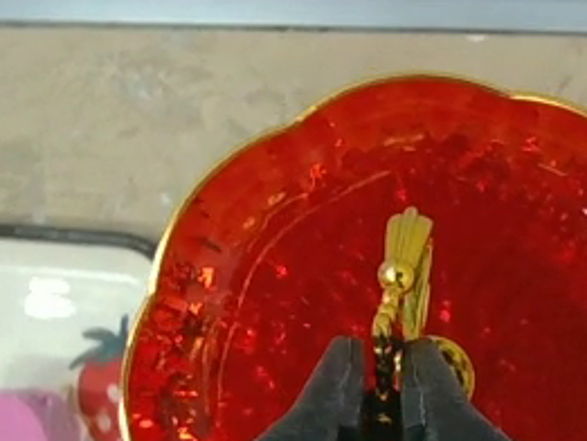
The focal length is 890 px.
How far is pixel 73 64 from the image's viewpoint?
1.842ft

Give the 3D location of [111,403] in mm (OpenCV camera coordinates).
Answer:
(-98, 100, 488)

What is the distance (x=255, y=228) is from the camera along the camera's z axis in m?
0.228

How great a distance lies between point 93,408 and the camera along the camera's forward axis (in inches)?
19.30

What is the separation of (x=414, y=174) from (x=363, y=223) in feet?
0.062

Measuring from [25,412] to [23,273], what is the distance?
0.330 feet

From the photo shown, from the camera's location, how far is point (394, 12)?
1.746 ft

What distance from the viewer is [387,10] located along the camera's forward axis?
533 mm

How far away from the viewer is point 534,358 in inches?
8.13

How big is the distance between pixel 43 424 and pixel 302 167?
0.272 metres

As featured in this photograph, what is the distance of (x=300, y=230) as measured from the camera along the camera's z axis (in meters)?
0.225

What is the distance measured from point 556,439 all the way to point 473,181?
0.222 feet

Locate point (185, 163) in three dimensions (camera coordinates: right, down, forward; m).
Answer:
(-0.062, -0.033, 0.528)

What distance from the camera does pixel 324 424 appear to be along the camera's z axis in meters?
0.101

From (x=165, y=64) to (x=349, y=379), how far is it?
0.454 m

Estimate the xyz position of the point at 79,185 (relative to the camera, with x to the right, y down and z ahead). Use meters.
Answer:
(-0.124, -0.020, 0.536)

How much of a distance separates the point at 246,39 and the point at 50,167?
0.456ft

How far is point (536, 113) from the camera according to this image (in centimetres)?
22.5
